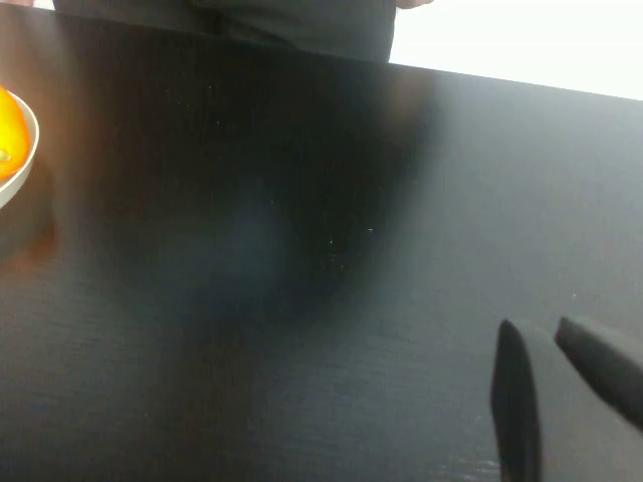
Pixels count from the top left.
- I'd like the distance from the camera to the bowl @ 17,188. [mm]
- 374 mm
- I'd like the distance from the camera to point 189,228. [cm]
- 38.5 cm
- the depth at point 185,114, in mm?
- 477 mm
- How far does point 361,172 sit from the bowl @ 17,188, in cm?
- 23.1 cm
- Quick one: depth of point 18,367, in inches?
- 11.8 in
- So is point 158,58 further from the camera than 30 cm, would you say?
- Yes
